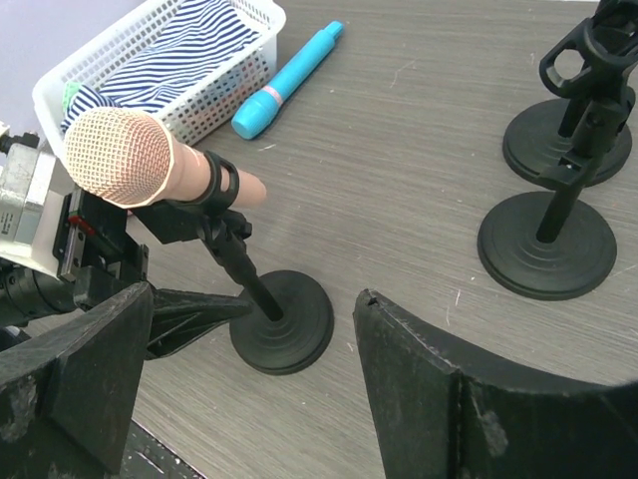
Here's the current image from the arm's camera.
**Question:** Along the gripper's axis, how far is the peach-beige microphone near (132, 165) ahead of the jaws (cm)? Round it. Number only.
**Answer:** 7

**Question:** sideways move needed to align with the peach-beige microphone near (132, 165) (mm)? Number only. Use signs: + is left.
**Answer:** +53

